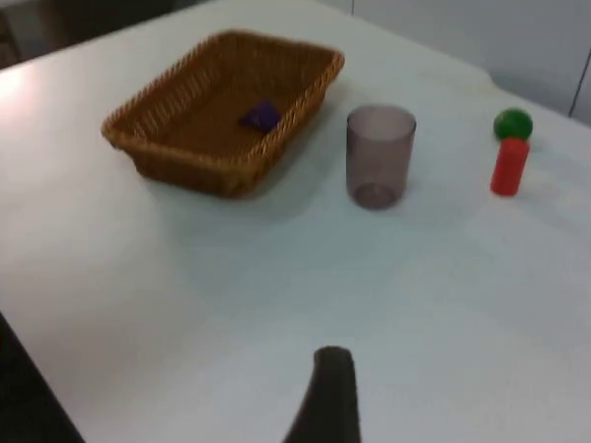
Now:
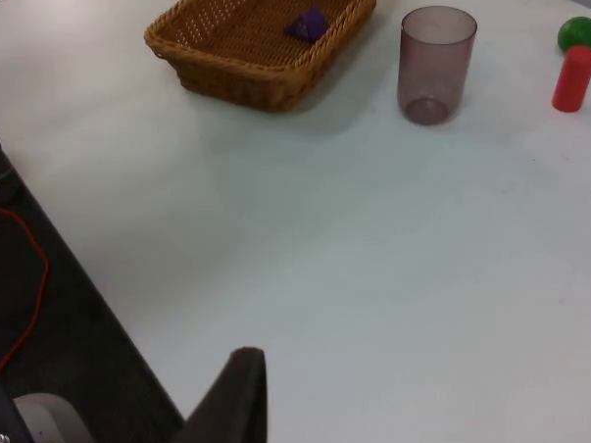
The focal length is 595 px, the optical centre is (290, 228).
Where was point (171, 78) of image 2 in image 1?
[127, 165]
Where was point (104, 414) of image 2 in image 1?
out of view
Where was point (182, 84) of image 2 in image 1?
[139, 171]
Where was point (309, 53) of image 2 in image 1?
[260, 145]
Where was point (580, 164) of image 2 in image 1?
[519, 246]
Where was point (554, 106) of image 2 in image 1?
[492, 190]
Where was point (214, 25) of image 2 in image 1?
[170, 115]
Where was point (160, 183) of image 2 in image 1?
[114, 272]
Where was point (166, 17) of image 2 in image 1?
[122, 109]
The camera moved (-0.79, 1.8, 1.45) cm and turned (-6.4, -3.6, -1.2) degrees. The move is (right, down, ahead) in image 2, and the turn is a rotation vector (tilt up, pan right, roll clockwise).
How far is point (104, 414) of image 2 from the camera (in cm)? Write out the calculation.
Match in image 1: out of view, so can't triangulate
Depth by eye ~ 127.4 cm
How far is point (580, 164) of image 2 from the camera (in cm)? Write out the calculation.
Match in image 1: (519, 246)
Lens distortion: small
With the camera's turn undone = (519, 246) rotated by (6.4, 3.6, 1.2) degrees = (564, 184)
Parallax in y = 184 - 164 = 20 px
Pixels from centre = 184 - 228 = -44 px
Depth = (focal length * move down - pixels from centre * move ahead) / parallax = (595 * 1.8 - (-44) * 1.45) / 20 = (1071 - (-63.8)) / 20 = 1134.8 / 20 = 56.7 cm
